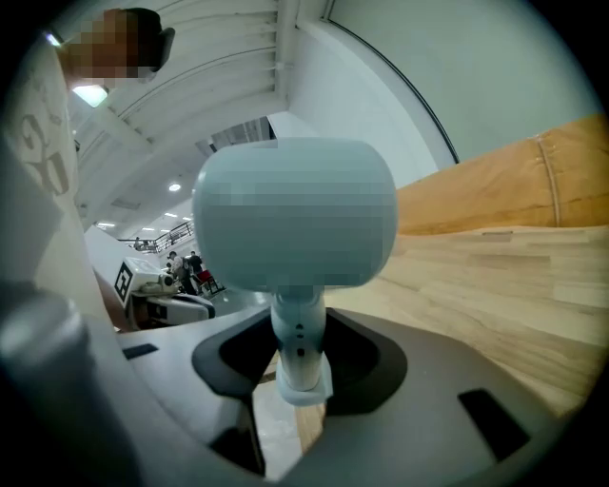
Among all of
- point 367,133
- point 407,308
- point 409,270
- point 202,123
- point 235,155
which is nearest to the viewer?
point 235,155

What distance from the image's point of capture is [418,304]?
0.253 metres

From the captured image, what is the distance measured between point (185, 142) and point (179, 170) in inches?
162.72

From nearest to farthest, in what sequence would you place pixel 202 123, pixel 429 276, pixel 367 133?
pixel 429 276, pixel 367 133, pixel 202 123

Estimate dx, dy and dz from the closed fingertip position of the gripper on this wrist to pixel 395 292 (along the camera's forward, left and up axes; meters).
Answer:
(0.231, -0.255, -0.088)

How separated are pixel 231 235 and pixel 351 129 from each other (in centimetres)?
120.3

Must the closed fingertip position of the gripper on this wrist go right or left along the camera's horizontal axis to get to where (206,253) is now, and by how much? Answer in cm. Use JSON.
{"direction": "left", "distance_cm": 3.5}

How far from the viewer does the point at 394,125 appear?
0.555 m

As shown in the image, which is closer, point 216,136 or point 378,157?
point 378,157

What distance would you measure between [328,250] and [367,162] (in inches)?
1.63

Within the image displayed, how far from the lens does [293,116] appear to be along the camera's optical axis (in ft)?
5.304

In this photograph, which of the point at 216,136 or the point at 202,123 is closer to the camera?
the point at 202,123

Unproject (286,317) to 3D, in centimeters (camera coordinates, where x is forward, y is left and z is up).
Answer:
(6.7, 0.8, -3.9)

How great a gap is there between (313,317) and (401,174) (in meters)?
0.912

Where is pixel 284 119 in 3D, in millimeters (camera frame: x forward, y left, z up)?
(1976, 326, 2025)

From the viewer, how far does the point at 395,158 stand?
662 millimetres

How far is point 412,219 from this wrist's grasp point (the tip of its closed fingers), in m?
0.850

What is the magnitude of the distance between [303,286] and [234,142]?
5.921 metres

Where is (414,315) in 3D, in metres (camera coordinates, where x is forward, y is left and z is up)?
(0.233, -0.228, -0.155)

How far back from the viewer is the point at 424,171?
52.9 cm

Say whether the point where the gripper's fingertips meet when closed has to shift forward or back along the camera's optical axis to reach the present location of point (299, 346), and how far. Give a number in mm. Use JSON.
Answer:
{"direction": "back", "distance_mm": 35}

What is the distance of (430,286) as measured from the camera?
280 millimetres

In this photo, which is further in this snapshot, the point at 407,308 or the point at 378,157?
the point at 407,308

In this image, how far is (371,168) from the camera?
54mm

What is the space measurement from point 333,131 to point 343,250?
141.1cm

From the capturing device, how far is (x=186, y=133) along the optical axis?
1.301m

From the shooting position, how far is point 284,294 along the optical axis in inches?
2.61
